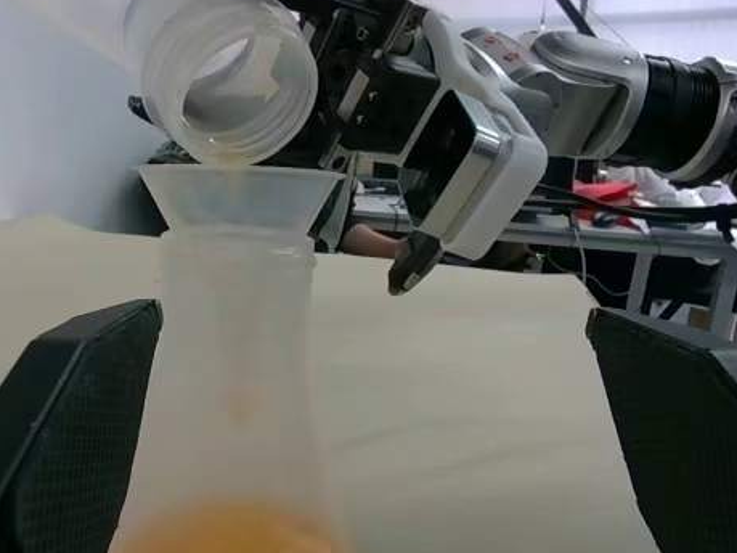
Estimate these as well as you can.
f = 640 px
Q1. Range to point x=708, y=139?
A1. 31.5 centimetres

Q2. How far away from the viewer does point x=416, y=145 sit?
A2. 21.6 centimetres

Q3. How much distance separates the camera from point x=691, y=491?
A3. 7.5 centimetres

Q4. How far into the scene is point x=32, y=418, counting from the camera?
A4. 6.0 centimetres

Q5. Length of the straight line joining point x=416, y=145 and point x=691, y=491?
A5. 15.8 centimetres

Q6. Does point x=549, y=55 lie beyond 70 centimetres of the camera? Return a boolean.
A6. False

